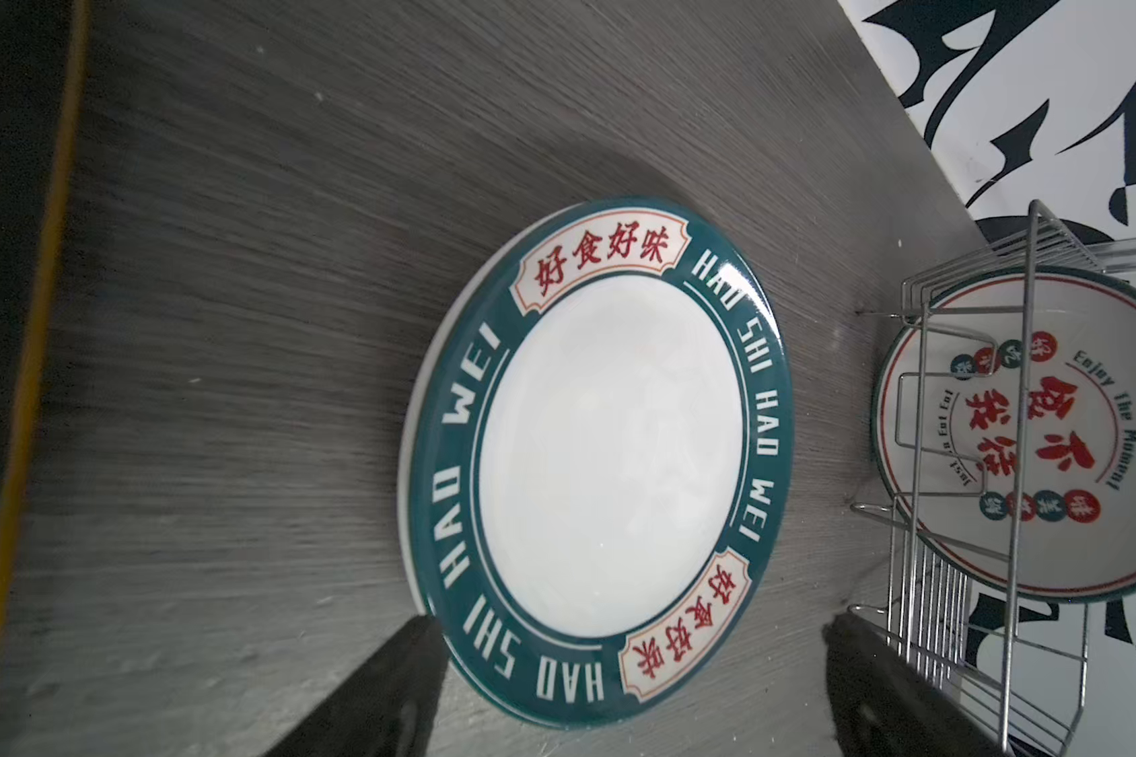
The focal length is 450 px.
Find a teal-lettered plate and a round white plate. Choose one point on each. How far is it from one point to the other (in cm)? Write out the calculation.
Teal-lettered plate: pixel (597, 461), depth ≈ 19.4 cm
Round white plate: pixel (1131, 461), depth ≈ 25.4 cm
Gap in the image plane ≈ 29.7 cm
Depth gap = 25.4 − 19.4 = 6.0 cm
Straight-line distance = √(gap in the image plane² + depth gap²) = √(29.7² + 6.0²) = 30.3 cm
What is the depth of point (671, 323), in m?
0.213
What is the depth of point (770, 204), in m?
0.284
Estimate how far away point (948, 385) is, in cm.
34.6
